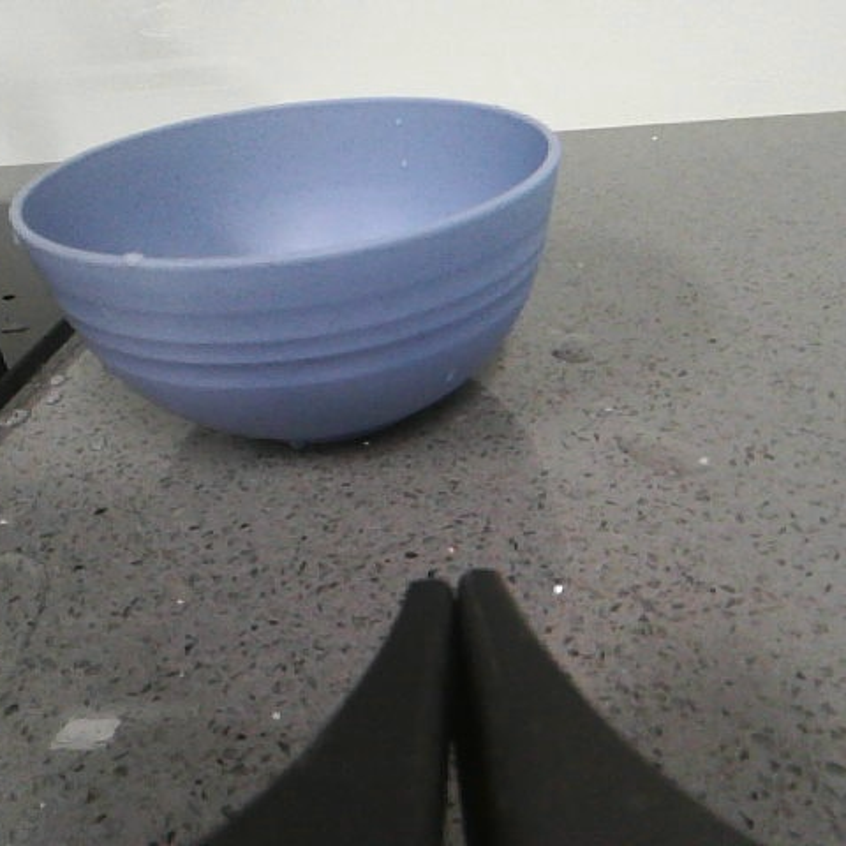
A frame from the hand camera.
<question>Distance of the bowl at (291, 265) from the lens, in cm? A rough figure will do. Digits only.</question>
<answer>18</answer>
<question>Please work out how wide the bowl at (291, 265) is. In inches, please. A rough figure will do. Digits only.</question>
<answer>5</answer>
